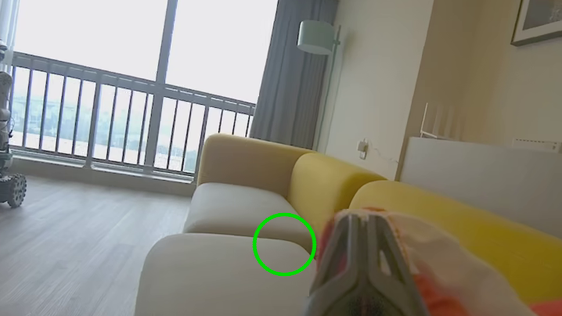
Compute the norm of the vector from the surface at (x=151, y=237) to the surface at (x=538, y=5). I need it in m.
2.13
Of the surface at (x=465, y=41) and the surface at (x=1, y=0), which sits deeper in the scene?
surface at (x=1, y=0)
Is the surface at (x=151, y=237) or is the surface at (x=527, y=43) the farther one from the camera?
surface at (x=151, y=237)
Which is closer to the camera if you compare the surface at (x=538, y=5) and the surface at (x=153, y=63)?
surface at (x=538, y=5)
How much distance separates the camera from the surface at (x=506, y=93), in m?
1.50
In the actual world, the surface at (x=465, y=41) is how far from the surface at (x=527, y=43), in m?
0.32
